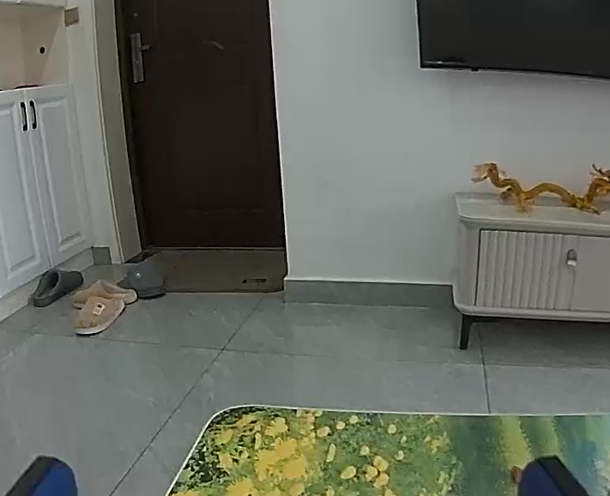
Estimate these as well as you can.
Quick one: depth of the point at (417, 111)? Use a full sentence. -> Seen from the camera, the point at (417, 111) lies at a depth of 1.6 m.
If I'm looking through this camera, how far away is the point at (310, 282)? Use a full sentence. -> Measured from the camera, the point at (310, 282) is 1.9 m away.
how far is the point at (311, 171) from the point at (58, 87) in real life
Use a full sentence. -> The estimated distance from the point at (311, 171) to the point at (58, 87) is 1.4 m.
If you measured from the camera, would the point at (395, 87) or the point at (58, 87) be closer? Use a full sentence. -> When the point at (395, 87) and the point at (58, 87) are compared by distance to the camera, the closer is the point at (395, 87).
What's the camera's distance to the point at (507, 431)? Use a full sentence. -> From the viewpoint of this photo, the point at (507, 431) is 0.4 m away.
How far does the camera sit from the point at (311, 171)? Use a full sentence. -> As far as I can tell, the point at (311, 171) is 1.8 m from the camera.
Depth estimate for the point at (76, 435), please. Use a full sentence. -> Along the camera's viewing axis, the point at (76, 435) is 1.2 m out.
